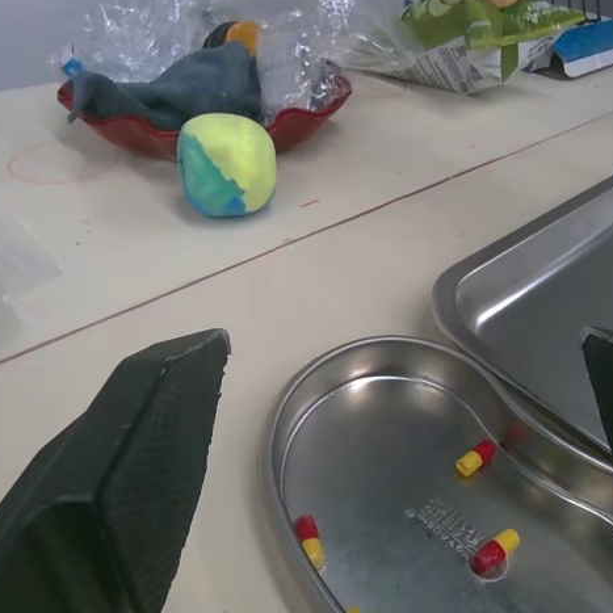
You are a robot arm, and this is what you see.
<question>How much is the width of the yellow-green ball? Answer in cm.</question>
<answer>approx. 6.2 cm</answer>
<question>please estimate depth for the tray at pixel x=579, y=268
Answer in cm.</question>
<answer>approx. 33.3 cm</answer>
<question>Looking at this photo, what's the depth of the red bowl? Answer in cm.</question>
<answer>approx. 37.6 cm</answer>
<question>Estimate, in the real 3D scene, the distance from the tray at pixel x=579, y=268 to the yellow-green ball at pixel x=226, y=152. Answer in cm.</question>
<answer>approx. 23.6 cm</answer>
